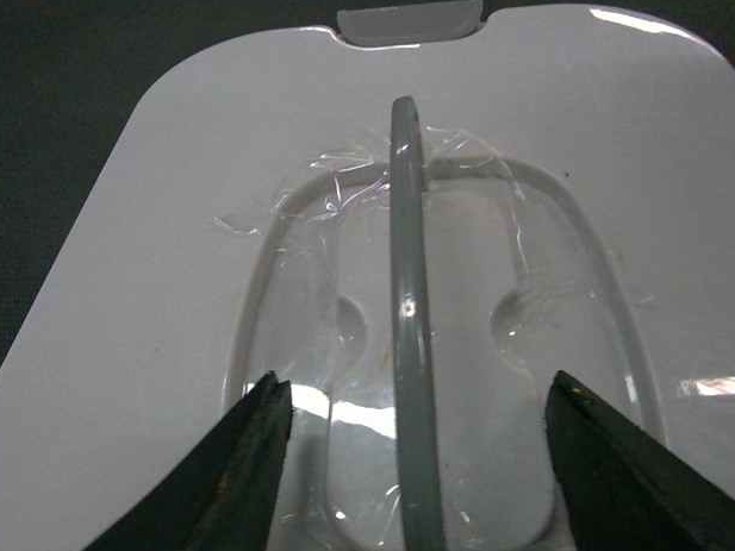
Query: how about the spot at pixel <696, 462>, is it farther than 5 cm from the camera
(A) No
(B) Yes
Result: (B)
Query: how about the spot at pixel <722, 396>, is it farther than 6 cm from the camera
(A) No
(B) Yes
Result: (B)
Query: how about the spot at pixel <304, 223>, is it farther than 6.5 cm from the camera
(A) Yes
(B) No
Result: (A)
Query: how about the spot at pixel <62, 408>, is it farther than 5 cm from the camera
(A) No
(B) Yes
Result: (B)
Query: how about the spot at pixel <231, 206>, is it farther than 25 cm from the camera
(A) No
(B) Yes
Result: (A)
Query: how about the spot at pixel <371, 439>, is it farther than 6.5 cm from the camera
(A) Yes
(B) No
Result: (A)
